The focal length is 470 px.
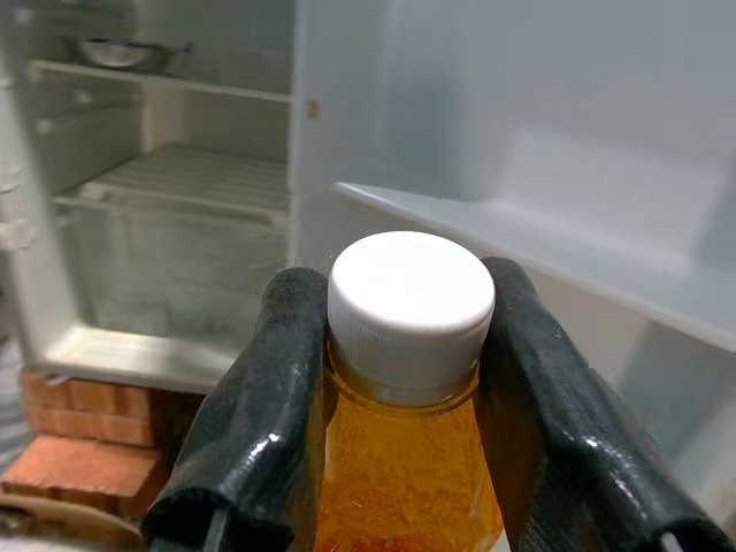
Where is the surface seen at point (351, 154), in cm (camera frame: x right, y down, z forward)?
(-1.3, -9.2, 36.2)

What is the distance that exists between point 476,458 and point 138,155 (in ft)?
2.876

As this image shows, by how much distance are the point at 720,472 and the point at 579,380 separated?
26.3 cm

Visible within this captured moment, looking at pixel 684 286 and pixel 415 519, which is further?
pixel 684 286

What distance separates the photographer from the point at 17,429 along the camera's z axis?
83.5 cm

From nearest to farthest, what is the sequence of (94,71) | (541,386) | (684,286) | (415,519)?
(541,386) → (415,519) → (684,286) → (94,71)

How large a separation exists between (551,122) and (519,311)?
265 millimetres

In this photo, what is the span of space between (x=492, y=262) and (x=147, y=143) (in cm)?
90.1

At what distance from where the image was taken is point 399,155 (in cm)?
35.9

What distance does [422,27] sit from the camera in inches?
12.32

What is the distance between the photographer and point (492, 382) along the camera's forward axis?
0.076m

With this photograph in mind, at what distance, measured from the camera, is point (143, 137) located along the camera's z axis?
2.730 ft

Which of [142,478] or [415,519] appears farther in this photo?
[142,478]

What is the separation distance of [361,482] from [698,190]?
0.874 feet

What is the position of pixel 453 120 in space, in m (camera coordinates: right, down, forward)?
(0.063, -0.111, 0.337)

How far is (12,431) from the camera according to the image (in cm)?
83.0

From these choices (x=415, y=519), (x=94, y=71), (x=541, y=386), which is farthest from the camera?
(x=94, y=71)

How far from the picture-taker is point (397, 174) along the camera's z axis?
364 millimetres

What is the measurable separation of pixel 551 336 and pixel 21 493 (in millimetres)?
892

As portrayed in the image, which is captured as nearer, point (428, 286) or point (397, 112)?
point (428, 286)

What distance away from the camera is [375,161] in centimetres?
36.3

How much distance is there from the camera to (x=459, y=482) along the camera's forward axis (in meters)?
0.090

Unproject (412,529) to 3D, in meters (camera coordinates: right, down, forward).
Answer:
(0.009, 0.054, 0.096)
